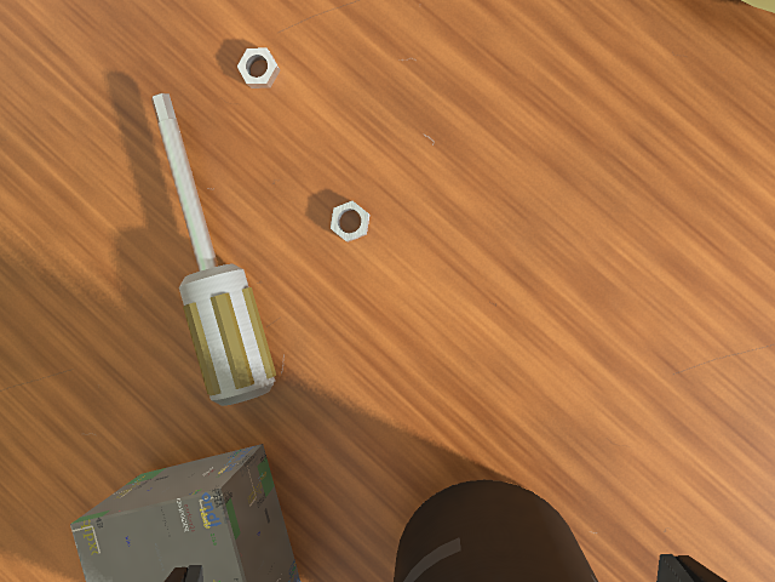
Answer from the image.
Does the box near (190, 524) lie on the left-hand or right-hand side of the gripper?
left
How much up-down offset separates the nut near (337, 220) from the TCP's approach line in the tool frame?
up by 0.040 meters
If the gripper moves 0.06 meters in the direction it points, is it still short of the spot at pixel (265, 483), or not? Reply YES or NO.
YES
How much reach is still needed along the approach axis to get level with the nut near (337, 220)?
0.148 meters
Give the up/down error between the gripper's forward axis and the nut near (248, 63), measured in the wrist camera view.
up by 0.095 meters
